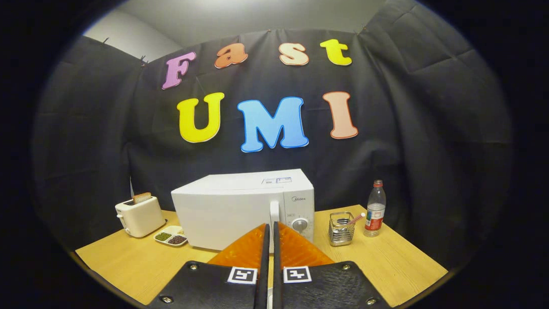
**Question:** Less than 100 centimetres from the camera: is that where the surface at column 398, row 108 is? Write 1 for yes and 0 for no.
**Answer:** 1

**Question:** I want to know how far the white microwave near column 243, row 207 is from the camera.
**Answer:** 39.3 centimetres

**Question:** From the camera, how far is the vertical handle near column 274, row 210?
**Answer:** 36.5 centimetres

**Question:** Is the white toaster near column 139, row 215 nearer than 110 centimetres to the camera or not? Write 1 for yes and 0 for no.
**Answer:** 1

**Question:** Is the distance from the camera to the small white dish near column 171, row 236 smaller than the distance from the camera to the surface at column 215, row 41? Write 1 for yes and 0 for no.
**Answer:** 1

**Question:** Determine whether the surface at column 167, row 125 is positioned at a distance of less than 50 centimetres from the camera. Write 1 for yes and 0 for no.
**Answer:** 0

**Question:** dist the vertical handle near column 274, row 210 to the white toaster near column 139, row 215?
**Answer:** 57.7 centimetres

